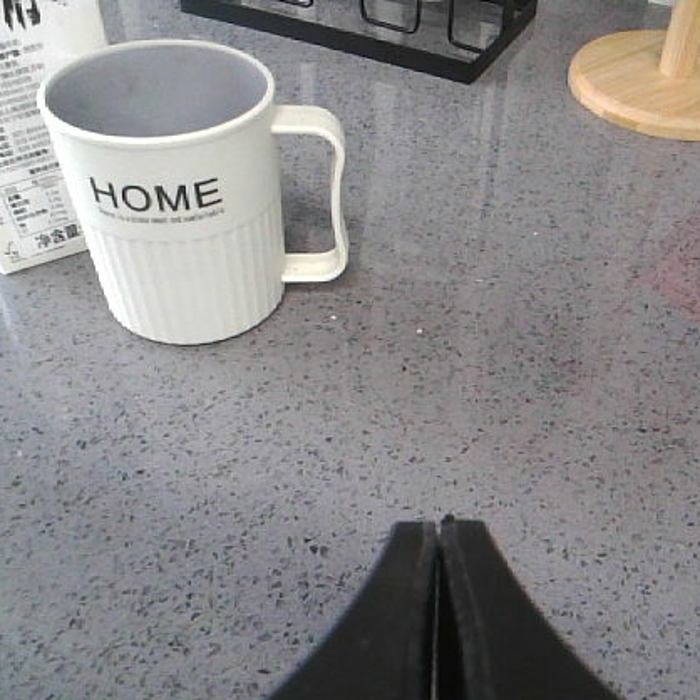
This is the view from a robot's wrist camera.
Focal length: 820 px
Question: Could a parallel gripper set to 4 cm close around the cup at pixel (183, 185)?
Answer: no

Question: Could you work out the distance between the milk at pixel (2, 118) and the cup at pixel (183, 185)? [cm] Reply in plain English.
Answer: The vector from the milk at pixel (2, 118) to the cup at pixel (183, 185) has a length of 9.3 cm.

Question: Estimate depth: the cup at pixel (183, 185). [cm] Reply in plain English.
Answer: In camera coordinates, the cup at pixel (183, 185) has a depth of 29.3 cm.

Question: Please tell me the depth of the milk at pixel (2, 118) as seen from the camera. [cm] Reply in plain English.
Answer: The estimated depth of the milk at pixel (2, 118) from the camera is 32.5 cm.

